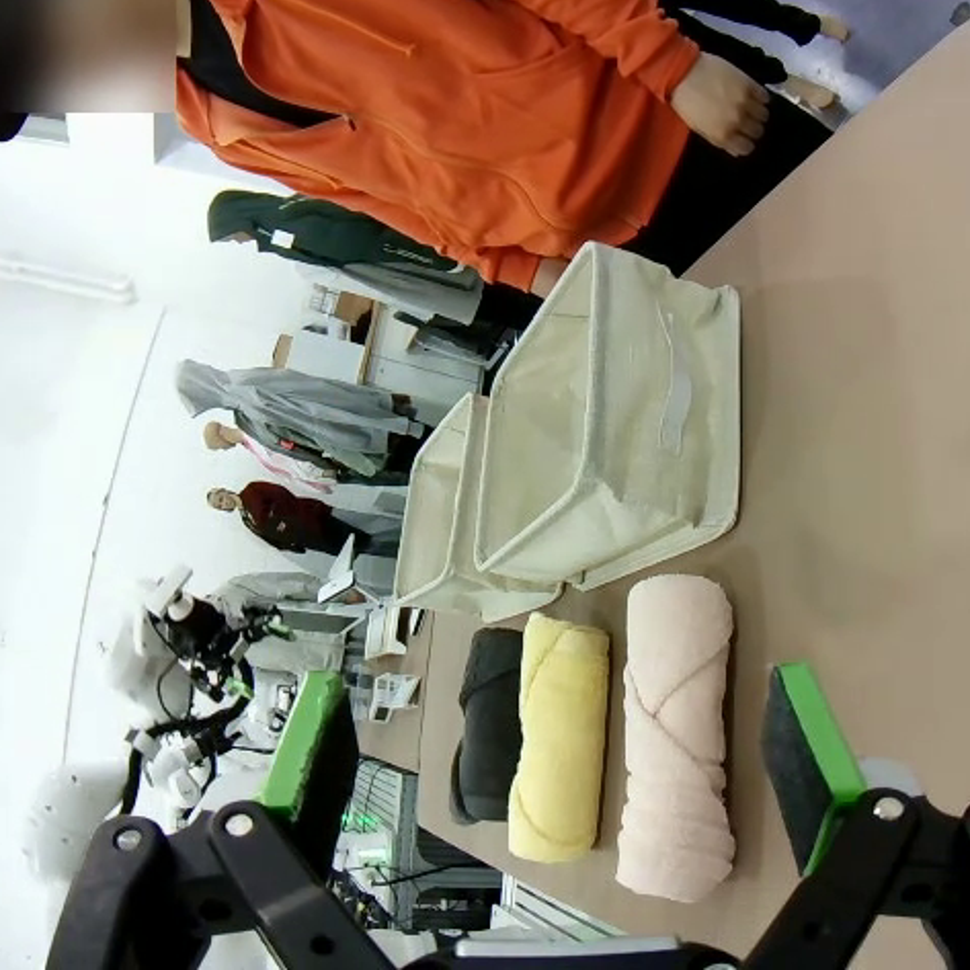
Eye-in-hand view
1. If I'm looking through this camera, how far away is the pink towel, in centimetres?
46
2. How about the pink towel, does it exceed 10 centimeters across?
No
